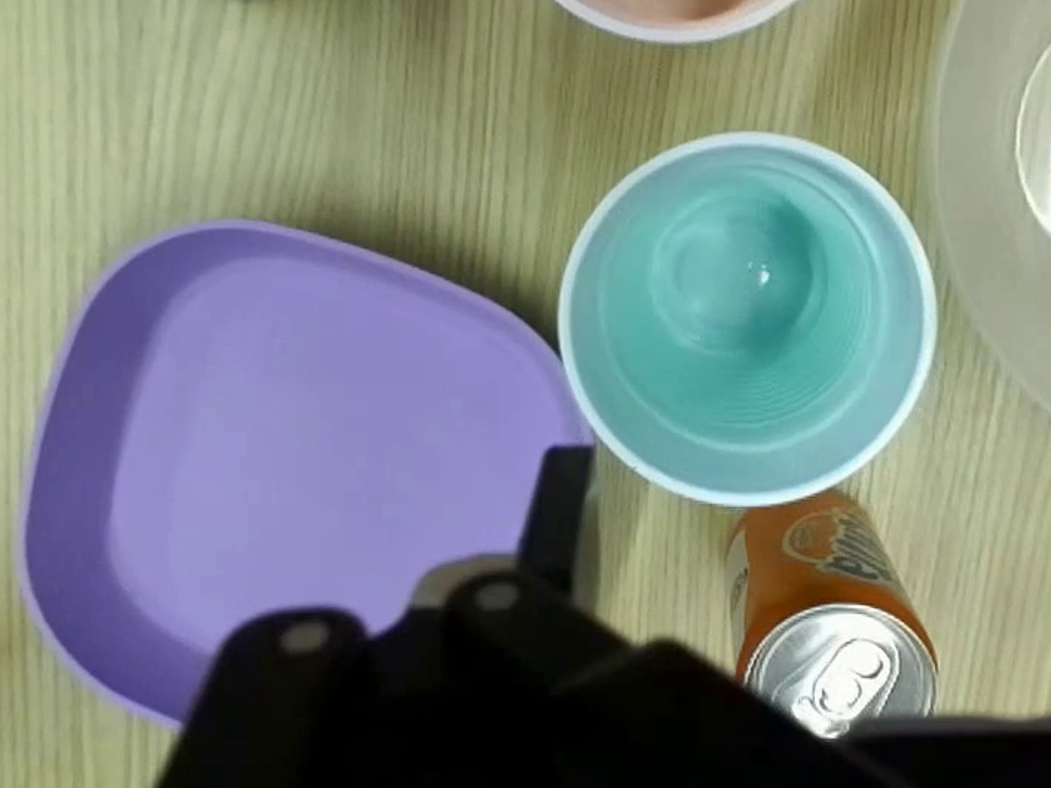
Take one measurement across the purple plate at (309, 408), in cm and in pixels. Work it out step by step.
True size ≈ 19.4 cm
Edge pixels: (18, 546), (520, 321)
Size in the image = √((520 - 18)² + (546 - 321)²) = 550 px
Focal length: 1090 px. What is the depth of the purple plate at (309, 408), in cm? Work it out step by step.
Depth = focal length × true size / size in the image = 1090 × 19.4 / 550 = 38.4 cm
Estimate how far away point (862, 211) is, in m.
0.279
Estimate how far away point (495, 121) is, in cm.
37.6
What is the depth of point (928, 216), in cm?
37.9
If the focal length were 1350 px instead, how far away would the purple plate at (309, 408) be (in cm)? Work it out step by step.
Depth = focal length × true size / size in the image = 1350 × 19.4 / 550 = 47.6 cm
